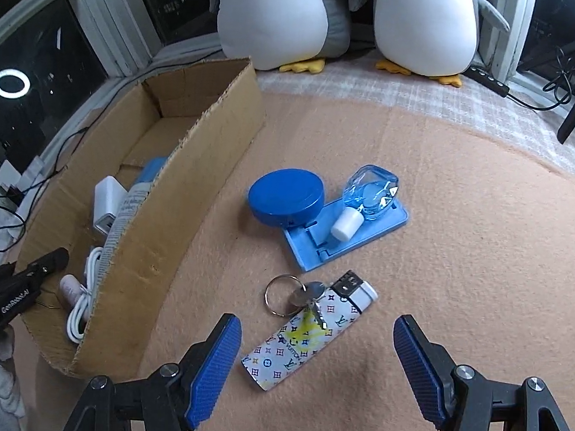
[request] Before I do anything, I need to know how wide the patterned lighter is. Answer in metres.
[reply] 0.023 metres
[request] Please report the distance between the lens and the patterned lighter. Answer in metres.
[reply] 0.132 metres
